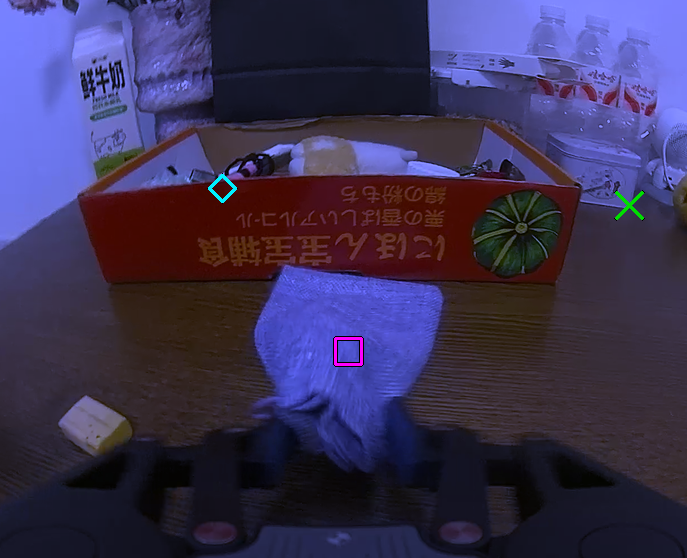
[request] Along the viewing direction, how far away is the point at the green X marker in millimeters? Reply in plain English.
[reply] It's roughly 394 mm from the lens.
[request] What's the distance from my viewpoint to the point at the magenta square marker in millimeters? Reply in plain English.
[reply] The depth is 133 mm.
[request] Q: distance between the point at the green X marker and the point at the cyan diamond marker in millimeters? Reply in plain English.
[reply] They're about 431 mm apart.
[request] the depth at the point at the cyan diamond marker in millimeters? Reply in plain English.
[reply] 231 mm from the camera.
